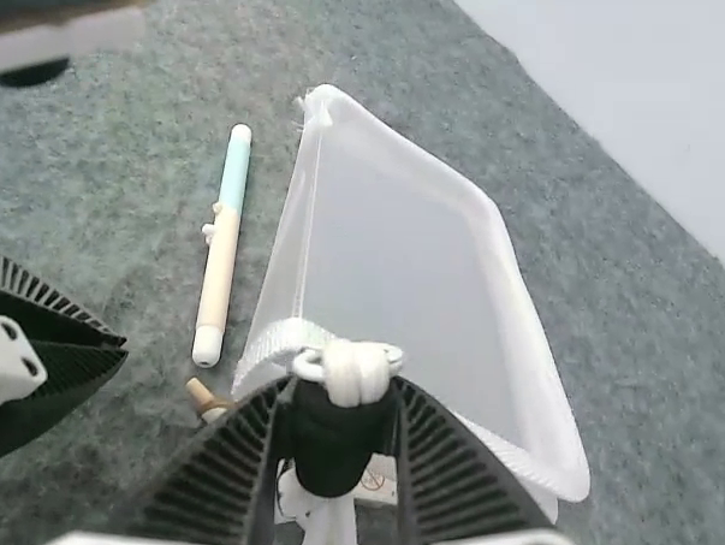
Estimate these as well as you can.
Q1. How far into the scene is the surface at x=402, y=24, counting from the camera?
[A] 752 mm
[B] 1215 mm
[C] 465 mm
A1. [C] 465 mm

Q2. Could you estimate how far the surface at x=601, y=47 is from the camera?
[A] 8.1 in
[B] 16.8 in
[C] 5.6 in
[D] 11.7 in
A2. [B] 16.8 in

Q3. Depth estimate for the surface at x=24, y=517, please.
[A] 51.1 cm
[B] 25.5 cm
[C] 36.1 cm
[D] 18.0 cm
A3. [D] 18.0 cm

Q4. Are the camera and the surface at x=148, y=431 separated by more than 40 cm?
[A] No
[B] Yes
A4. [A] No

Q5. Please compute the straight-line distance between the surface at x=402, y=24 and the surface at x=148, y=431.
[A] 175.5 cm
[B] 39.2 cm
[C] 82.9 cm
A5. [B] 39.2 cm

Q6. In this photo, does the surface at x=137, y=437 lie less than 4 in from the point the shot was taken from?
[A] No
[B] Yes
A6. [A] No

